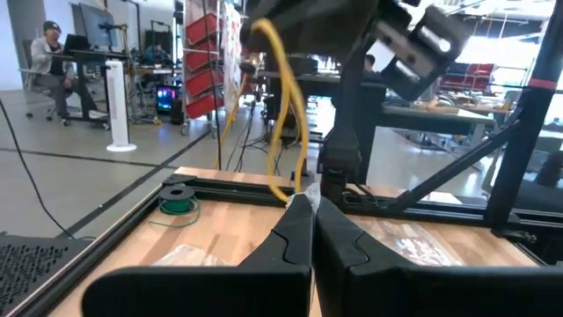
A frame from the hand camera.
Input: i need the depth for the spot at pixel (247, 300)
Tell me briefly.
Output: The depth of the spot at pixel (247, 300) is 4 cm.
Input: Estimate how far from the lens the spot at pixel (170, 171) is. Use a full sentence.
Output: Seen from the camera, the spot at pixel (170, 171) lies at a depth of 276 cm.
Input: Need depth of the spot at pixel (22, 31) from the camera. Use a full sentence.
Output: Relative to the camera, the spot at pixel (22, 31) sits at a depth of 437 cm.
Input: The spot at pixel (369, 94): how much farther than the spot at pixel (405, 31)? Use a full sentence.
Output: The range offset of the spot at pixel (369, 94) beyond the spot at pixel (405, 31) is 77 cm.
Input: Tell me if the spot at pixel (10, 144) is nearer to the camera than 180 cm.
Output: No
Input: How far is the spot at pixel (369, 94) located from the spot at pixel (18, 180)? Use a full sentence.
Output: The segment joining the spot at pixel (369, 94) and the spot at pixel (18, 180) has a length of 279 cm.
